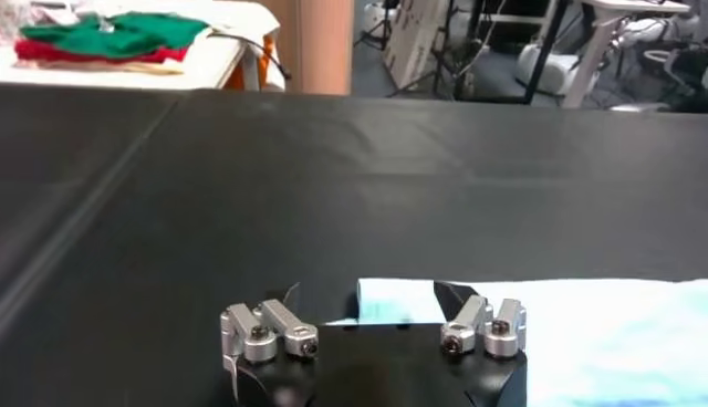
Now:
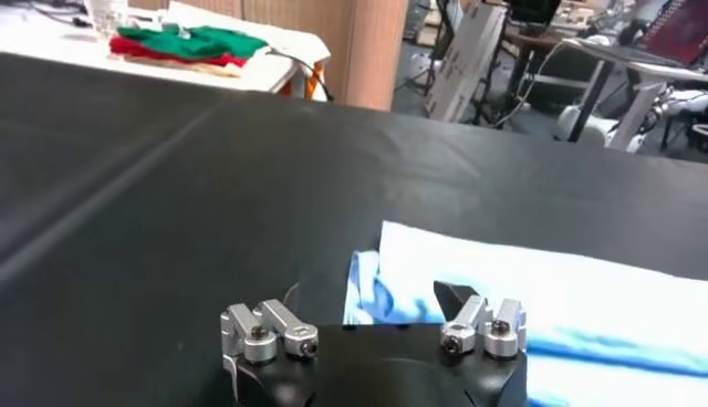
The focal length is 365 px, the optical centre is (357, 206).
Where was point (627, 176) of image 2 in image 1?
[597, 140]
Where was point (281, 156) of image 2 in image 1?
[245, 166]
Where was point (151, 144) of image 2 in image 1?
[96, 172]
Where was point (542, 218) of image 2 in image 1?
[523, 201]
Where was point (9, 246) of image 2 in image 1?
out of view
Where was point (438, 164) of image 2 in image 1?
[411, 152]
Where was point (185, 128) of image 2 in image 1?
[133, 147]
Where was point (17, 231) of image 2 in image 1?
out of view
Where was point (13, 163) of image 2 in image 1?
out of view
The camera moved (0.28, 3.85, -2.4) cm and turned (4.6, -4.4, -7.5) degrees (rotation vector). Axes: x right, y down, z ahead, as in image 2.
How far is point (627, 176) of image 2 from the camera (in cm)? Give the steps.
Match in image 1: (597, 140)
Lens distortion: small
Corrected for the turn = (597, 140) rotated by (-4.6, 4.4, 7.5) degrees = (642, 202)
Parallax in y = 202 - 176 = 26 px
Pixels from centre = 202 - 206 = -4 px
Depth = (focal length × move down - pixels from centre × move ahead) / parallax = (365 × 3.85 - (-4) × (-2.4)) / 26 = (1405.25 - 9.6) / 26 = 1395.65 / 26 = 53.7 cm
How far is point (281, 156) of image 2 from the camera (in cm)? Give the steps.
Match in image 1: (245, 166)
Lens distortion: small
Corrected for the turn = (245, 166) rotated by (-4.6, 4.4, 7.5) degrees = (280, 184)
Parallax in y = 184 - 156 = 28 px
Pixels from centre = 184 - 206 = -22 px
Depth = (focal length × move down - pixels from centre × move ahead) / parallax = (365 × 3.85 - (-22) × (-2.4)) / 28 = (1405.25 - 52.8) / 28 = 1352.45 / 28 = 48.3 cm
